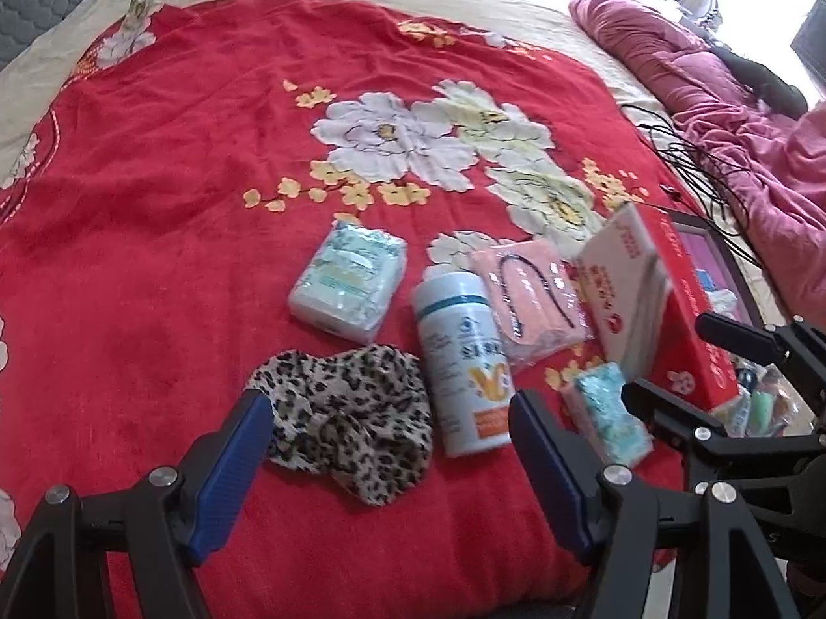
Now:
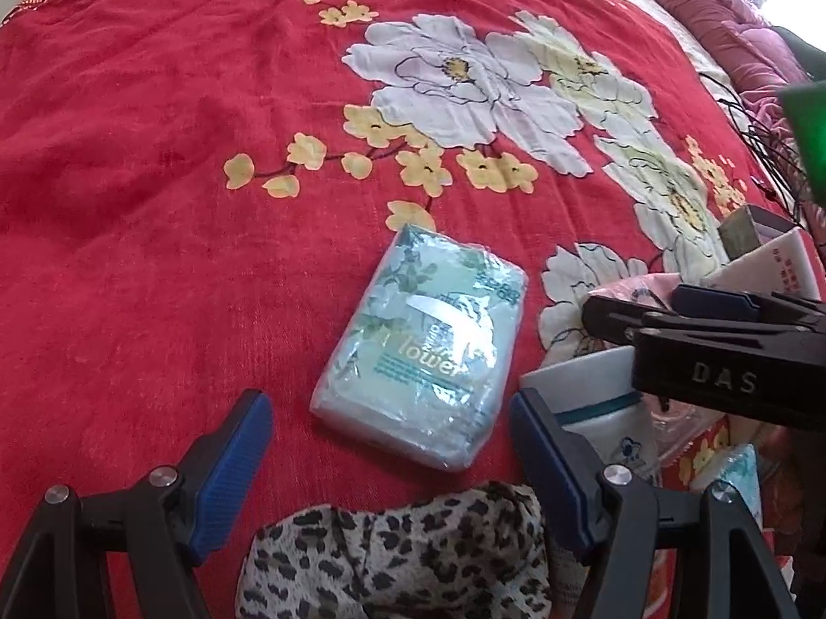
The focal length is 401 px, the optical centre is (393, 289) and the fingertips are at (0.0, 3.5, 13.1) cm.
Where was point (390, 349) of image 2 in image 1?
[327, 273]
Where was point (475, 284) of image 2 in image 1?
[373, 245]
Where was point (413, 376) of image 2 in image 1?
[338, 285]
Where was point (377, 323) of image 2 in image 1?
[321, 262]
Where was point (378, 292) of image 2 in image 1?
[322, 250]
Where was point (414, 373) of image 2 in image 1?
[338, 283]
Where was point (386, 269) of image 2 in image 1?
[327, 240]
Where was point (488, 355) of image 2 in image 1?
[378, 276]
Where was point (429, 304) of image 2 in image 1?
[348, 254]
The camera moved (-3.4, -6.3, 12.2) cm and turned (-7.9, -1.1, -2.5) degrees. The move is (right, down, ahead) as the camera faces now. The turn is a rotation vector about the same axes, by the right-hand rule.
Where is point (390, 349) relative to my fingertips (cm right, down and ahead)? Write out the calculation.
In image 1: (327, 273)
Lens distortion: small
Without the rotation = (327, 273) rotated by (7.9, 1.1, 2.5) degrees = (336, 214)
Parallax in y = 214 - 349 = -135 px
Pixels from centre = 214 - 289 = -75 px
Depth = (focal length * move down - pixels from centre * move ahead) / parallax = (401 * (-6.3) - (-75) * 12.2) / (-135) = (-2526.3 - (-915)) / (-135) = -1611.3 / (-135) = 11.9 cm
Right of the camera = (x - centre x) * depth / focal length = (390 - 393) * 11.9 / 401 = -0.1 cm
Down from the camera = (y - centre y) * depth / focal length = (349 - 289) * 11.9 / 401 = 1.8 cm
From the fingertips = (right, down, depth) - fingertips = (-0.1, 1.8, 11.9) - (0.0, 3.5, 13.1) = (-0.1, -1.7, -1.2) cm
Would closing now pinch that exact spot? no
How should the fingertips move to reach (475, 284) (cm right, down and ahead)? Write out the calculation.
In image 1: (373, 245)
Lens distortion: small
Without the rotation = (373, 245) rotated by (7.9, 1.1, 2.5) degrees = (384, 187)
Parallax in y = 187 - 284 = -97 px
Pixels from centre = 187 - 289 = -102 px
Depth = (focal length * move down - pixels from centre * move ahead) / parallax = (401 * (-6.3) - (-102) * 12.2) / (-97) = (-2526.3 - (-1244.4)) / (-97) = -1281.9 / (-97) = 13.2 cm
Right of the camera = (x - centre x) * depth / focal length = (475 - 393) * 13.2 / 401 = 2.7 cm
Down from the camera = (y - centre y) * depth / focal length = (284 - 289) * 13.2 / 401 = -0.2 cm
From the fingertips = (right, down, depth) - fingertips = (2.7, -0.2, 13.2) - (0.0, 3.5, 13.1) = (2.7, -3.7, 0.1) cm
Would closing now pinch that exact spot? no
